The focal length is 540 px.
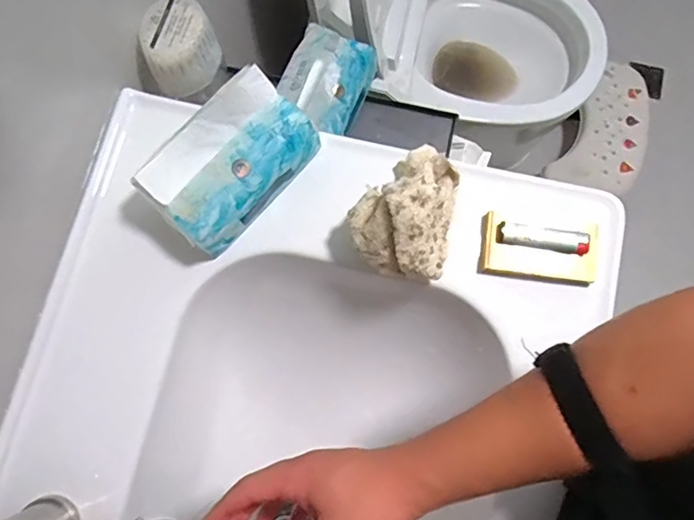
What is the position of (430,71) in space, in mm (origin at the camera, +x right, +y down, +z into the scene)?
(199, -447, 1267)

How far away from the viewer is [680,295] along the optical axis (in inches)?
11.83

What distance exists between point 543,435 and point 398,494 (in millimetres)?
100

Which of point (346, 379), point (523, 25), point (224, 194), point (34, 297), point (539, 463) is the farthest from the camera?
point (523, 25)

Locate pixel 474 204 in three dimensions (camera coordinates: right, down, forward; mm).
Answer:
(120, -52, 502)

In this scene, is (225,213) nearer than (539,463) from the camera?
No

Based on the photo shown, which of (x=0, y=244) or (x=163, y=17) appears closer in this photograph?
(x=0, y=244)

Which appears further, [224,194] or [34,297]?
[34,297]

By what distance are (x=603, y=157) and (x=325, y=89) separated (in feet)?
3.097

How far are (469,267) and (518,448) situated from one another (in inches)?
7.81

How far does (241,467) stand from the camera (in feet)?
1.869

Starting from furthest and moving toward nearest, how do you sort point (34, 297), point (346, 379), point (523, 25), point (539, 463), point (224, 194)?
point (523, 25), point (346, 379), point (34, 297), point (224, 194), point (539, 463)

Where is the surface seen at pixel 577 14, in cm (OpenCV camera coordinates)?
(47.7, -50.9, 110.9)

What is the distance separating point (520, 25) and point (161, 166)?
101.3cm

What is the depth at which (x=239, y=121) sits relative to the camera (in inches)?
18.29

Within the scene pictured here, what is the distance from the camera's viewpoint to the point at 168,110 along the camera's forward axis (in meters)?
0.525

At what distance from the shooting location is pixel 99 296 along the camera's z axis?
1.593 ft

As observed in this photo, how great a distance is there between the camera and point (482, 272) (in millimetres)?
493

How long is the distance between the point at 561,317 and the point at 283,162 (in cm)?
28.9

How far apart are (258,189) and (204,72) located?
188 millimetres

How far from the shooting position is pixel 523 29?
3.895 ft

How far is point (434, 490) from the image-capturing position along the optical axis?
1.132 feet

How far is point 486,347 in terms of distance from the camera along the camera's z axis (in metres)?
0.507
